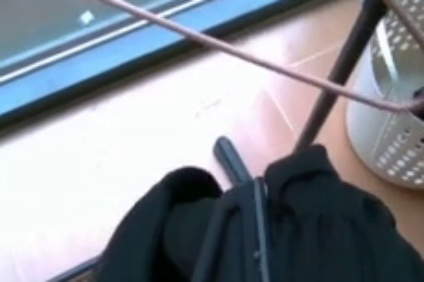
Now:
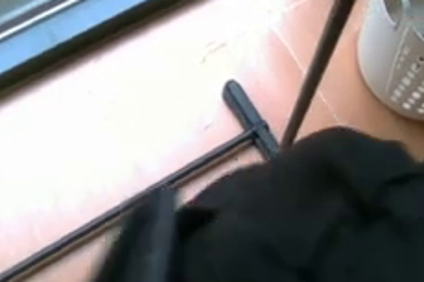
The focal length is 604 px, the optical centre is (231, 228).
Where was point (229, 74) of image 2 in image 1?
[221, 131]
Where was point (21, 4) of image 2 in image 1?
[23, 50]
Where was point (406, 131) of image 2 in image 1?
[389, 194]
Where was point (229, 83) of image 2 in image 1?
[220, 139]
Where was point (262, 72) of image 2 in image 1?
[254, 130]
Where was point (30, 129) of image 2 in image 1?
[22, 172]
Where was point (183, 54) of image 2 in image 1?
[177, 108]
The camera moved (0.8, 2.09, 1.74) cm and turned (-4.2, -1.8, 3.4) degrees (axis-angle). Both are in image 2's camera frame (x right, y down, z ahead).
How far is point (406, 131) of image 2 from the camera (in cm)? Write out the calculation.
In image 1: (389, 194)
Lens distortion: small
With the camera's turn undone = (389, 194) rotated by (4.2, 1.8, -3.4) degrees = (407, 139)
Disparity in y = 139 − 131 = 8 px, too small to triangulate
Depth by eye ≈ 130.2 cm
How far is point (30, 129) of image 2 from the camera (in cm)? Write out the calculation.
In image 1: (22, 172)
Lens distortion: small
With the camera's turn undone = (22, 172) rotated by (4.2, 1.8, -3.4) degrees = (37, 140)
Disparity in y = 140 − 129 = 11 px
Pixels from centre = 140 − 228 = -88 px
Depth = (focal length × move down − pixels from centre × move ahead) / disparity = (604 × 2.09 − (-88) × 1.74) / 11 = (1262.36 − (-153.12)) / 11 = 1415.48 / 11 = 128.7 cm
